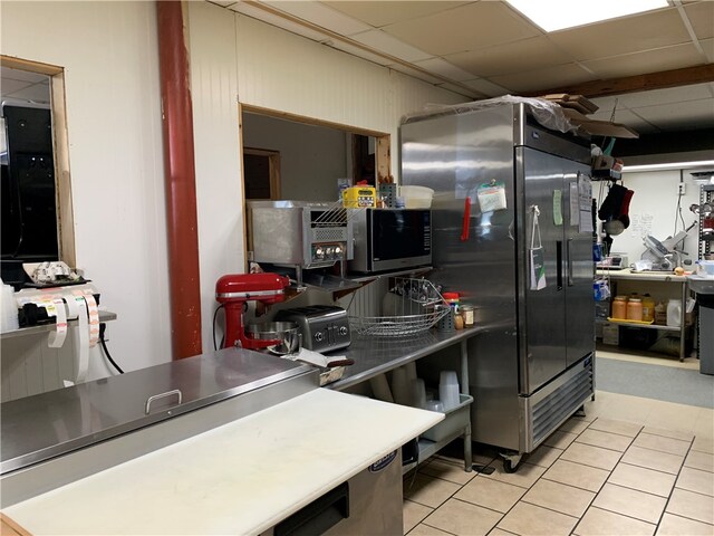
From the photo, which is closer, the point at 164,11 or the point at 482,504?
the point at 164,11

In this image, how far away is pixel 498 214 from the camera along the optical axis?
3213mm

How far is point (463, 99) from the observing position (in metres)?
4.45

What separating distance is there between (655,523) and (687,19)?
2541 mm

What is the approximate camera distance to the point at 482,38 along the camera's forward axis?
3064mm

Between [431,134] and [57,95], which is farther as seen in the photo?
[431,134]

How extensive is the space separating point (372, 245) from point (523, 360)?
118 cm

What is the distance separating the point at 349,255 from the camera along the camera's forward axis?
2678 millimetres

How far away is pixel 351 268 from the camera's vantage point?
2.90m

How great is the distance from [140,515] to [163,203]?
1404mm

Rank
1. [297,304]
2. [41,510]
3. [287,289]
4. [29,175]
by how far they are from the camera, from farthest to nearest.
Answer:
1. [297,304]
2. [287,289]
3. [29,175]
4. [41,510]

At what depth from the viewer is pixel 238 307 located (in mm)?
2359

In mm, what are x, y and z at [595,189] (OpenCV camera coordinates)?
(2978, -983, 6910)

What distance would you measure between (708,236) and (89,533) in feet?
21.9

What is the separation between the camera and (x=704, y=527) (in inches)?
103

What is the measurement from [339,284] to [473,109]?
56.8 inches

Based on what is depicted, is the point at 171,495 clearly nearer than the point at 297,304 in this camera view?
Yes

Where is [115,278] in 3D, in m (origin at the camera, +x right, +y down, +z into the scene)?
(-0.94, 0.04, 2.15)

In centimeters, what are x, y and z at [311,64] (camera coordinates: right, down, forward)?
(-24, -110, 299)

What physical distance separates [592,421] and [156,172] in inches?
135

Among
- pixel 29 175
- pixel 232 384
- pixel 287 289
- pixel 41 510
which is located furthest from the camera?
pixel 287 289

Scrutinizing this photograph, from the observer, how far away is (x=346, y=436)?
1565 millimetres

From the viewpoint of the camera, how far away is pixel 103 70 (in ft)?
6.86
